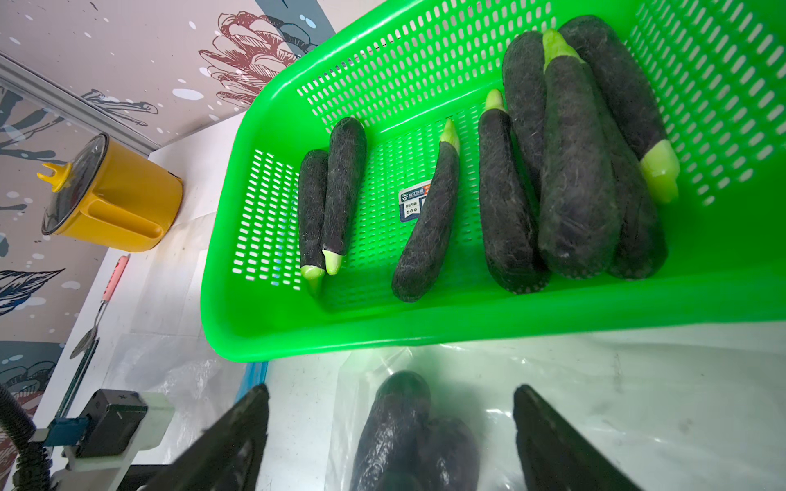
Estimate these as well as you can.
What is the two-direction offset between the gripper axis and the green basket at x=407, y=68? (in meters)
right 0.014 meters, up 0.109 meters

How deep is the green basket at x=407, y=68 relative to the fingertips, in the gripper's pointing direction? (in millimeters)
around 248 millimeters

